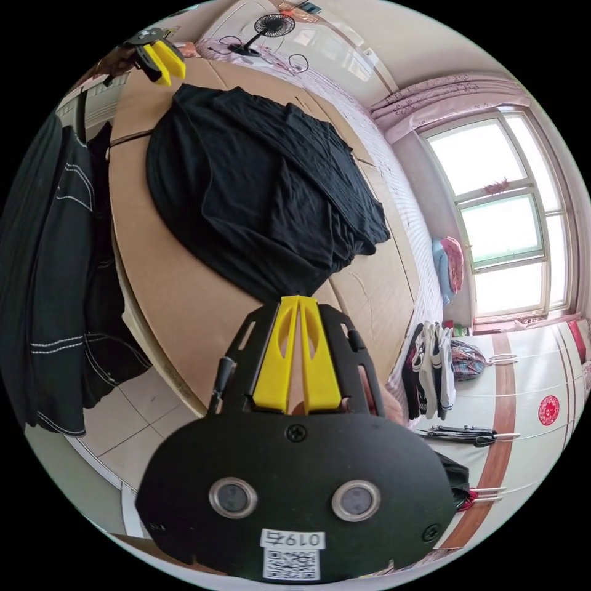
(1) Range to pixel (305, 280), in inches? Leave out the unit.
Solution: 11.0
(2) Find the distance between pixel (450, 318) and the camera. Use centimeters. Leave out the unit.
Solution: 219.6
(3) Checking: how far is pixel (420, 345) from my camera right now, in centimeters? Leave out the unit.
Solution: 67.4
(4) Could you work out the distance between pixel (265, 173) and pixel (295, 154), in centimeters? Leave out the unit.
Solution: 12.2
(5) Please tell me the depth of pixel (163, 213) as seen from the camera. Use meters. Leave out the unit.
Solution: 0.164
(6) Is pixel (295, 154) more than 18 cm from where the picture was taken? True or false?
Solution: True
